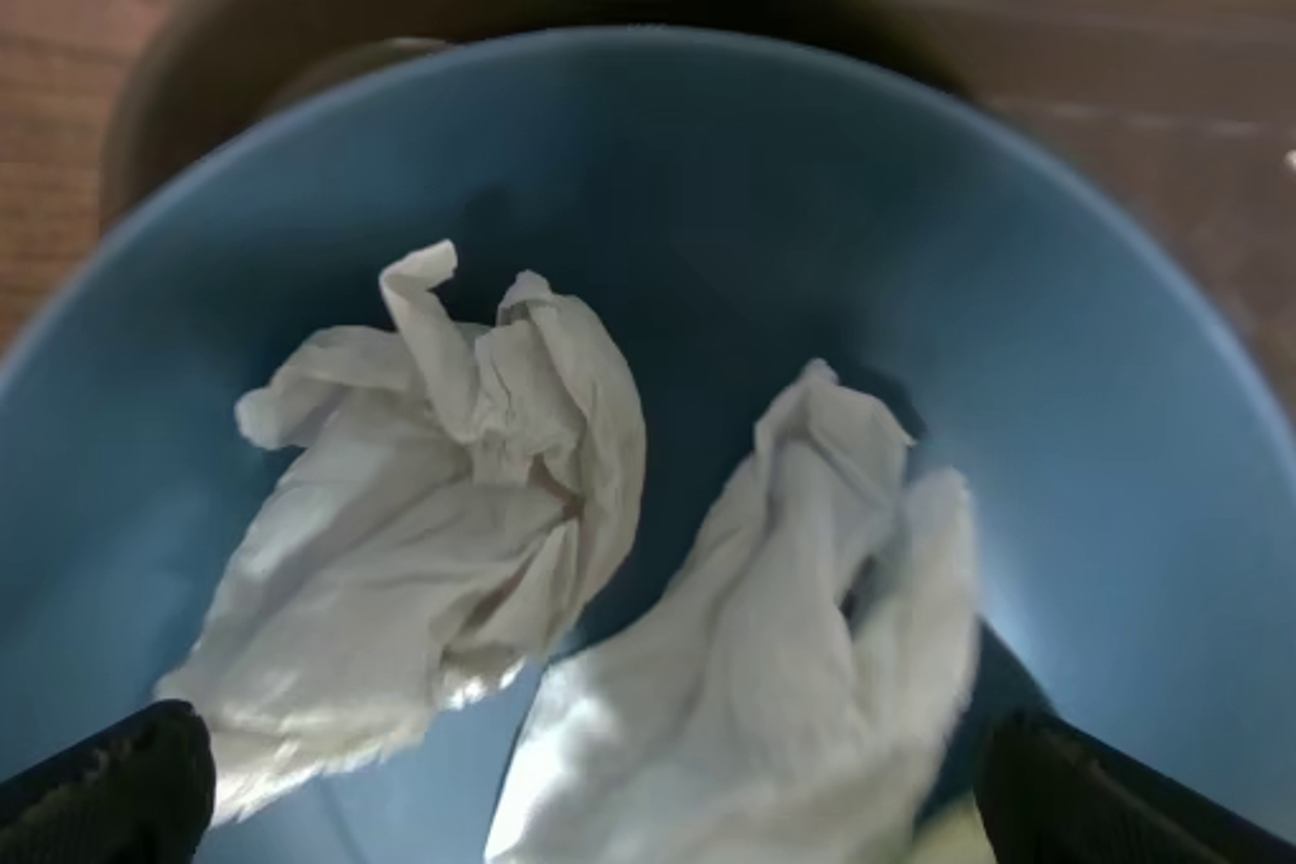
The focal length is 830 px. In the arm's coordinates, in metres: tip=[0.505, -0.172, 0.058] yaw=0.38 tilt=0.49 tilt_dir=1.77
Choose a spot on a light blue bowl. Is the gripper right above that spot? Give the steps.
Light blue bowl: pixel (781, 207)
Spot straight below the gripper: (558, 654)
Error right in the image ~ 0.033 m
Error up in the image ~ 0.074 m
Image right, in the arm's axes = (cos(yaw), sin(yaw)) = (cos(0.38), sin(0.38)) = (0.929, 0.371)
Image up, in the arm's axes = (-sin(yaw), cos(yaw)) = (-0.371, 0.929)
Move = error right * image right + error up * image up = 0.033 * (0.929, 0.371) + 0.074 * (-0.371, 0.929) = (0.003, 0.081) m
New position = tip + move = (0.505, -0.172) + (0.003, 0.081) = (0.508, -0.091) m
Distance to move = sqrt(0.003**2 + 0.081**2) = 0.081 m
Lined up (within 0.02 m)? 0.081 >= 0.02, so no
